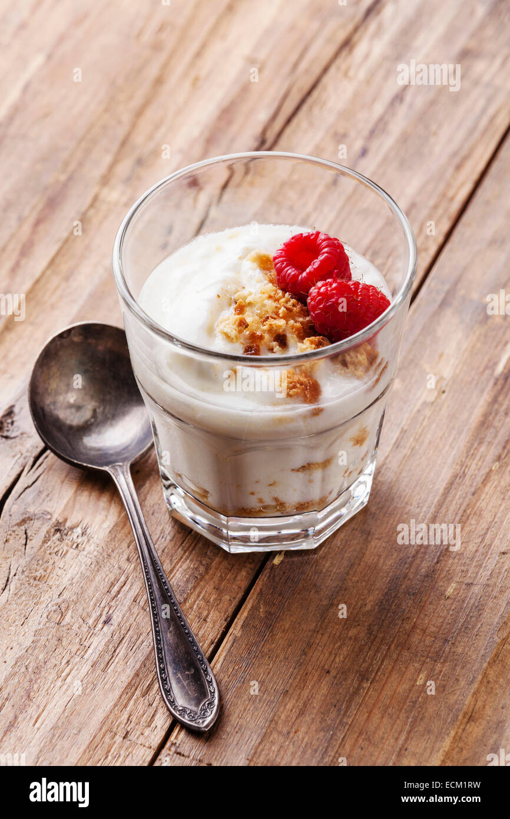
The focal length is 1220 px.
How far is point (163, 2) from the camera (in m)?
0.525
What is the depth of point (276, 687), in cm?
35.2
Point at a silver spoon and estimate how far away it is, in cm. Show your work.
Location: (111, 443)
Edge pixels: (68, 329), (205, 728)
Apparent size = sqrt((205 - 68)^2 + (728 - 329)^2) = 422 px
Real size ≈ 13.9 cm
Distance from the camera = focal length * real size / apparent size = 1220 * 13.9 / 422 = 40.2 cm
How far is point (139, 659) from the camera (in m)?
0.357
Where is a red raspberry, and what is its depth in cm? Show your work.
Location: (344, 307)
Edge pixels: (310, 312), (388, 300)
Apparent size = sqrt((388 - 310)^2 + (312 - 300)^2) = 79 px
Real size ≈ 2.2 cm
Distance from the camera = focal length * real size / apparent size = 1220 * 2.2 / 79 = 34.0 cm
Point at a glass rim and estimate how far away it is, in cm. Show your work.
Location: (270, 357)
Edge pixels: (112, 264), (414, 266)
Apparent size = sqrt((414 - 112)^2 + (266 - 264)^2) = 302 px
Real size ≈ 8.2 cm
Distance from the camera = focal length * real size / apparent size = 1220 * 8.2 / 302 = 33.1 cm
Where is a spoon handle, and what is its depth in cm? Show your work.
Location: (169, 628)
Edge pixels: (118, 464), (201, 729)
Apparent size = sqrt((201 - 118)^2 + (729 - 464)^2) = 278 px
Real size ≈ 8.1 cm
Distance from the camera = focal length * real size / apparent size = 1220 * 8.1 / 278 = 35.5 cm
